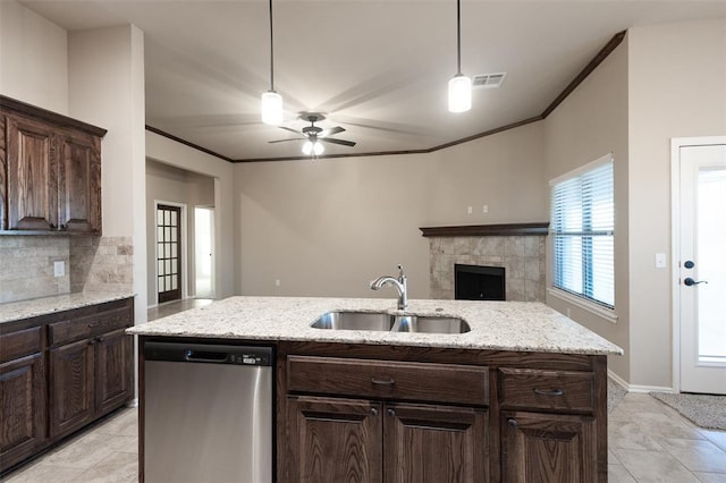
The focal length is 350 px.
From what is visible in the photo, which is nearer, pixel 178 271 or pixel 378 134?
pixel 378 134

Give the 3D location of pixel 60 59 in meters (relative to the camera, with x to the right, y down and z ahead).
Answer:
(-2.46, -1.48, 2.83)

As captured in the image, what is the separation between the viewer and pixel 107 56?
281 cm

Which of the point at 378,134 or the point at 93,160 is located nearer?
the point at 93,160

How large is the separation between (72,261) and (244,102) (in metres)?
2.48

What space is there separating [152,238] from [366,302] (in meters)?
5.62

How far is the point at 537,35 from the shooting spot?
2941mm

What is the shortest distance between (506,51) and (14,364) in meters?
4.24

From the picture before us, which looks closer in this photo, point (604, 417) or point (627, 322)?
point (604, 417)

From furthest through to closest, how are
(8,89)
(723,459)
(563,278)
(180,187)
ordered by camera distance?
(180,187) → (563,278) → (8,89) → (723,459)

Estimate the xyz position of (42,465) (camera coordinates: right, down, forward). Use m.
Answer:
(-1.89, 1.32, 2.05)

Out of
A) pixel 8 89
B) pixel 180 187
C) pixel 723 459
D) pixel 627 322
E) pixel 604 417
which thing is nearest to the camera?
pixel 604 417

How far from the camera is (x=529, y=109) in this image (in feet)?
14.9

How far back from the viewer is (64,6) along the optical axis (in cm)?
257

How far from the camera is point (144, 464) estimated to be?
5.31ft

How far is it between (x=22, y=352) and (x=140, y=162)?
155 cm

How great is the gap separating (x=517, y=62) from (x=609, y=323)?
8.55 ft

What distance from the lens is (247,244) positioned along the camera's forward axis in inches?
279

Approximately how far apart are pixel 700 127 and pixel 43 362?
16.3 ft

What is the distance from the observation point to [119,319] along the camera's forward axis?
8.54 ft

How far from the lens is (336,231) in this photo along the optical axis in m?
6.76

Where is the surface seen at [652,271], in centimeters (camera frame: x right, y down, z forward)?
(238, 25, 285)

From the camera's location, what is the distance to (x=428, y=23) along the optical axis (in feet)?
9.11
